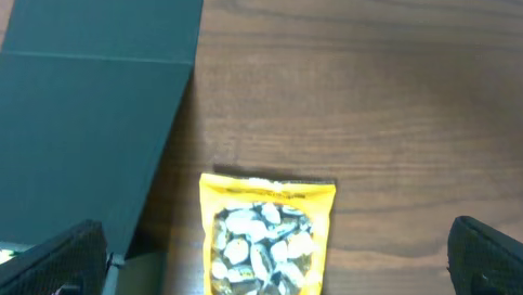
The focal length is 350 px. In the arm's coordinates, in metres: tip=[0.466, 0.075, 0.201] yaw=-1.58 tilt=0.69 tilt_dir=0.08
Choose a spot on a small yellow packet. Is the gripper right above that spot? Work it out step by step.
Small yellow packet: at (266, 216)
Going straight down, the gripper lands at: (289, 223)
Error right in the picture ≈ -0.017 m
Error up in the picture ≈ 0.006 m
Picture right, in the arm's axes = (cos(yaw), sin(yaw)) = (cos(-1.58), sin(-1.58)) = (-0.009, -1.000)
Picture up, in the arm's axes = (-sin(yaw), cos(yaw)) = (1.000, -0.009)
Move = error right * picture right + error up * picture up = -0.017 * (-0.009, -1.000) + 0.006 * (1.000, -0.009) = (0.006, 0.017) m
New position = tip + move = (0.466, 0.075) + (0.006, 0.017) = (0.472, 0.092) m
Length of the move = sqrt(0.006^2 + 0.017^2) = 0.018 m
Lined up (within 0.02 m)? 0.018 < 0.02, so yes
